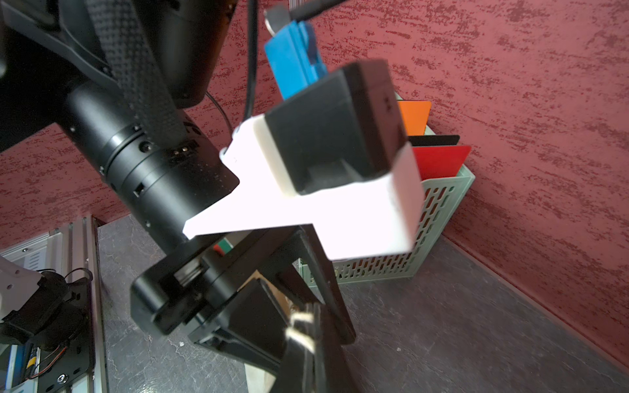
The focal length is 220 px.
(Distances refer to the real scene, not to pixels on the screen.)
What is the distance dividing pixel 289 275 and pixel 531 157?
0.478 meters

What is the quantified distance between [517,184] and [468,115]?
0.154m

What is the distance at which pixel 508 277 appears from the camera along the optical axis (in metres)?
0.502

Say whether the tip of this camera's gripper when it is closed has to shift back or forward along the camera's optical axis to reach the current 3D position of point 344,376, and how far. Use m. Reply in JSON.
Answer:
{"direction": "back", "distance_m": 0.034}

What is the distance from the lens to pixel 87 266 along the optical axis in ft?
1.697

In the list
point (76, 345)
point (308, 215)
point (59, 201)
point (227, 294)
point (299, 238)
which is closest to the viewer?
point (308, 215)

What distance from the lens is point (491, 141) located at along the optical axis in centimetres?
42.5

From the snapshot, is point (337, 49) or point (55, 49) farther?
point (337, 49)

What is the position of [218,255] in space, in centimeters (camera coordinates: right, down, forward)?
(-3.9, 2.5, 9.3)

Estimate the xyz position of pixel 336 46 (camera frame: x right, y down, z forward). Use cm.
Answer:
(7.5, -38.6, 62.6)

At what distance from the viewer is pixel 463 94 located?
1.410 ft

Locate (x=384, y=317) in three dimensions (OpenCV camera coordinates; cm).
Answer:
(14.7, 23.4, 44.1)

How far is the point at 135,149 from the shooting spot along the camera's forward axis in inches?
4.23

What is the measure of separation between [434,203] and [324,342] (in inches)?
13.09

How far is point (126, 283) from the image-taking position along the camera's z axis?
0.488m

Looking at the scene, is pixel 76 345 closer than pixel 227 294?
No

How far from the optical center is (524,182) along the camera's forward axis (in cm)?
41.1

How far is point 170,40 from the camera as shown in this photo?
88 millimetres

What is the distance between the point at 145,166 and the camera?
0.107 m

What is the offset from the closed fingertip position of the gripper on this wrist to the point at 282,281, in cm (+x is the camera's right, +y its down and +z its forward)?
(-2.0, 0.6, 5.5)

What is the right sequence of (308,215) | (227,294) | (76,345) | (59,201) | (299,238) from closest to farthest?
1. (308,215)
2. (227,294)
3. (299,238)
4. (76,345)
5. (59,201)

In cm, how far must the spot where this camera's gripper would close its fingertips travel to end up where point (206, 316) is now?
4.6

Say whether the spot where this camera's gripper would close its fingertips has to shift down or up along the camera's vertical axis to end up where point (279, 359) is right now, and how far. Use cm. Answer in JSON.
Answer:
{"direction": "down", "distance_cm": 2.0}

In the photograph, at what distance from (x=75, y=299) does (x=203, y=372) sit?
31.9 cm

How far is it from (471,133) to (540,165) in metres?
0.118

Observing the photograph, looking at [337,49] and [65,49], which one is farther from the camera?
[337,49]

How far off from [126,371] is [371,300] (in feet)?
1.510
